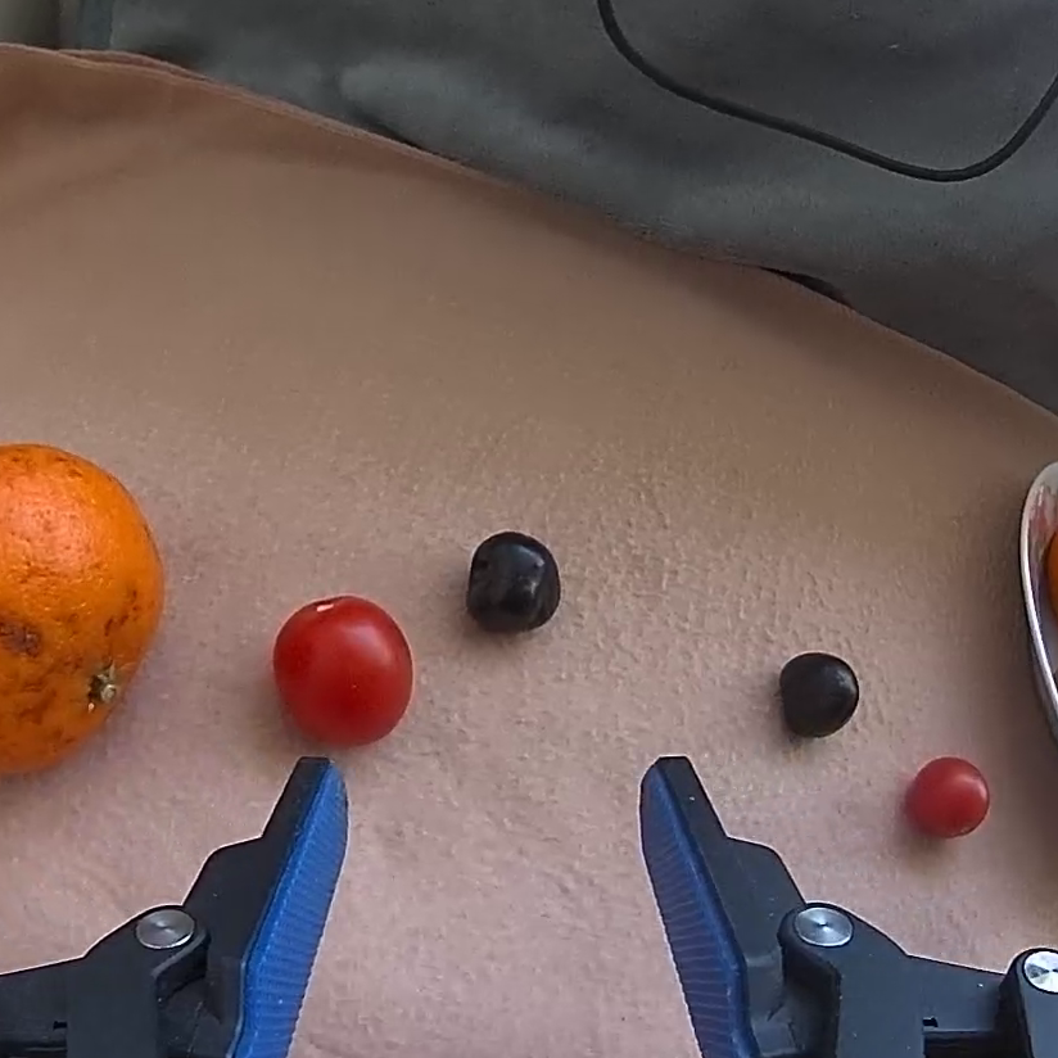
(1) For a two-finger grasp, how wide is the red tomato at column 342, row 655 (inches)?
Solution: 1.2 inches
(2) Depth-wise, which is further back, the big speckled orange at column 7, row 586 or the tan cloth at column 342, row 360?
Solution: The tan cloth
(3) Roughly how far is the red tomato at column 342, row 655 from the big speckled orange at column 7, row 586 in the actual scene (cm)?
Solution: 7.2 centimetres
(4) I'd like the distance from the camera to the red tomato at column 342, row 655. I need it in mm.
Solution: 165 millimetres
